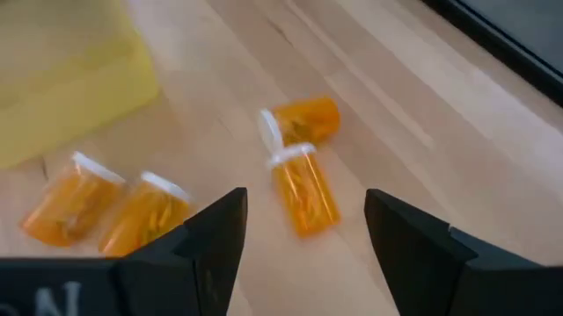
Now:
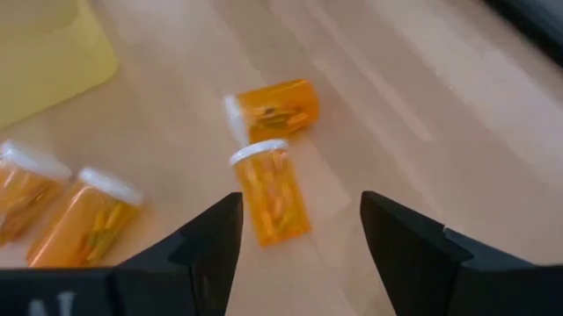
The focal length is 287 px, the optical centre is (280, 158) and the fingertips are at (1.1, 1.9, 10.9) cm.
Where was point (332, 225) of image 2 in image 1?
[354, 220]
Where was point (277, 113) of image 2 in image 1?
[305, 124]
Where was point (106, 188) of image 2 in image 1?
[164, 188]
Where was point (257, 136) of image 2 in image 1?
[288, 144]
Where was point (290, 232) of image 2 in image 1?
[322, 224]
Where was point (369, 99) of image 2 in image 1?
[378, 113]
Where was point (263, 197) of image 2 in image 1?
[298, 194]
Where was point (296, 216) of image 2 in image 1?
[324, 211]
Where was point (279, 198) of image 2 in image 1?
[310, 195]
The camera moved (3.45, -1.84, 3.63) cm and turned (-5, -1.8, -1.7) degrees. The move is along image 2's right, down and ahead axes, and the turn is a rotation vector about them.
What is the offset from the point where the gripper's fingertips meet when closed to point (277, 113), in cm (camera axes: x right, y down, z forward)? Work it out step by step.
Match in image 1: (305, 124)
Lens distortion: small
Without the rotation = (305, 124) rotated by (5, 1.8, 1.7) degrees = (316, 99)
Parallax in x = 316 - 277 = 39 px
Pixels from centre = 316 - 280 = 36 px
Depth = (focal length * move right - pixels from centre * move ahead) / parallax = (287 * 3.45 - 36 * 3.63) / 39 = (990.15 - 130.68) / 39 = 859.47 / 39 = 22.0 cm
Right of the camera = (x - centre x) * depth / focal length = (277 - 280) * 22.0 / 287 = -0.2 cm
Down from the camera = (y - centre y) * depth / focal length = (113 - 158) * 22.0 / 287 = -3.4 cm
From the fingertips = (right, down, depth) - fingertips = (-0.2, -3.4, 22.0) - (1.1, 1.9, 10.9) = (-1.3, -5.3, 11.1) cm
Between the fingers? no
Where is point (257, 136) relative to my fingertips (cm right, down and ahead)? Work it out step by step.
Match in image 1: (288, 144)
Lens distortion: small
Without the rotation = (288, 144) rotated by (5, 1.8, 1.7) degrees = (298, 119)
Parallax in x = 298 - 257 = 41 px
Pixels from centre = 298 - 280 = 18 px
Depth = (focal length * move right - pixels from centre * move ahead) / parallax = (287 * 3.45 - 18 * 3.63) / 41 = (990.15 - 65.34) / 41 = 924.81 / 41 = 22.6 cm
Right of the camera = (x - centre x) * depth / focal length = (257 - 280) * 22.6 / 287 = -1.8 cm
Down from the camera = (y - centre y) * depth / focal length = (136 - 158) * 22.6 / 287 = -1.7 cm
From the fingertips = (right, down, depth) - fingertips = (-1.8, -1.7, 22.6) - (1.1, 1.9, 10.9) = (-2.9, -3.6, 11.7) cm
Between the fingers? no
